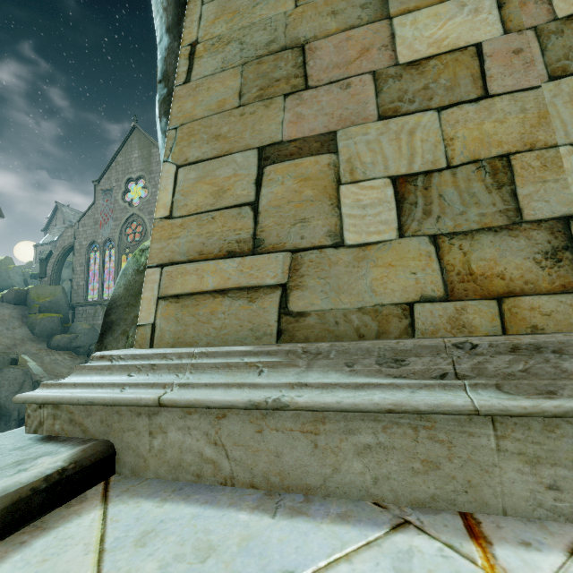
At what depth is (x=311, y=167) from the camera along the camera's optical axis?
1.56 meters

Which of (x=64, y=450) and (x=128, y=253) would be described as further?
(x=128, y=253)

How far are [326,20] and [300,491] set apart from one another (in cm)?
245

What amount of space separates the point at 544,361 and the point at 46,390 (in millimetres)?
2094

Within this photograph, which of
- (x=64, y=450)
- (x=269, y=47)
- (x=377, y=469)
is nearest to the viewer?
(x=377, y=469)

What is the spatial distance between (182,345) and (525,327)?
1.58 metres

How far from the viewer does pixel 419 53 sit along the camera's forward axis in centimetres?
151

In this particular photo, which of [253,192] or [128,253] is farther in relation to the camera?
[128,253]

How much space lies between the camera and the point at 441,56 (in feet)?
4.84

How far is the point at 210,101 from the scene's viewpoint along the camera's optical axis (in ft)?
6.15

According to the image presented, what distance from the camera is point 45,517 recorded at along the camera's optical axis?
37.0 inches

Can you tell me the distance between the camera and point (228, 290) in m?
1.55

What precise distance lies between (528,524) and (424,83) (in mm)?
1830

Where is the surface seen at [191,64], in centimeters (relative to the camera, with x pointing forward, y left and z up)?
(200, 67, 155)

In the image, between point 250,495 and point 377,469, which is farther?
point 250,495

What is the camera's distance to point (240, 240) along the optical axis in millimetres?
1591

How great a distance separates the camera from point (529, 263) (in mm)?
1174

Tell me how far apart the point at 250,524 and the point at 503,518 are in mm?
731

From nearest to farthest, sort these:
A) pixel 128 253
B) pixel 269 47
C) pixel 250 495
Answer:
pixel 250 495
pixel 269 47
pixel 128 253

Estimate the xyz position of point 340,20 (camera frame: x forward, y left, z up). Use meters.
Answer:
(1.71, -0.32, 1.59)

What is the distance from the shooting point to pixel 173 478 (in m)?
1.14

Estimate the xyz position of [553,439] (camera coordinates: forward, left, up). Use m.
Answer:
(0.82, -0.76, -0.43)

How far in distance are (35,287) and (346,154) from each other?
39.0 metres
